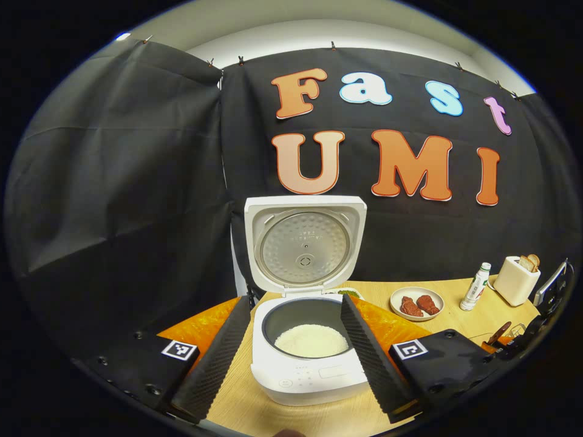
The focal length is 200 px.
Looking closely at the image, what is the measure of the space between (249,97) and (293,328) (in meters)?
1.18

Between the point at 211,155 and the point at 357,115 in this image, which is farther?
the point at 211,155

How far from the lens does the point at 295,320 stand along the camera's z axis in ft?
1.34

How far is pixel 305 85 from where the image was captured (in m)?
0.73

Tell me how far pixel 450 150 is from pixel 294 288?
80.2cm

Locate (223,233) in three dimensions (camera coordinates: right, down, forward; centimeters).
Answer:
(-35.9, 8.8, 98.2)

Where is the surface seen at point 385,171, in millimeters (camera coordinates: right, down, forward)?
(368, -212, 680)

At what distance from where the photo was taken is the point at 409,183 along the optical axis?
25.51 inches

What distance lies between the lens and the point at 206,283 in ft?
2.68

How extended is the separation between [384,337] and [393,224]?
28.65 inches

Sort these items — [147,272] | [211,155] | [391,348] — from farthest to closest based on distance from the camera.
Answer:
[211,155] → [147,272] → [391,348]

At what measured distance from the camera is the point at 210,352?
0.07 metres

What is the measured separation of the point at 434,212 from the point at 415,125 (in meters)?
0.41

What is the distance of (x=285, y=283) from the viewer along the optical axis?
0.42m

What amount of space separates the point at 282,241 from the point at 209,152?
28.93 inches

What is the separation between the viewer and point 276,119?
0.83 meters

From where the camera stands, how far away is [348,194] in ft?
2.51

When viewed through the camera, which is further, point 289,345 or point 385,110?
point 385,110

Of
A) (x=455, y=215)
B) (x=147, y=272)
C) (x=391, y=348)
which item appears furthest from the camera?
(x=455, y=215)

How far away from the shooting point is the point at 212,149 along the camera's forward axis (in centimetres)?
86.0

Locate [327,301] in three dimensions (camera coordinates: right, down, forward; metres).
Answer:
(0.081, 0.216, 0.403)

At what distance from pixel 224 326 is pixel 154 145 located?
28.03 inches

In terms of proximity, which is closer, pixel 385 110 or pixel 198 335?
pixel 198 335
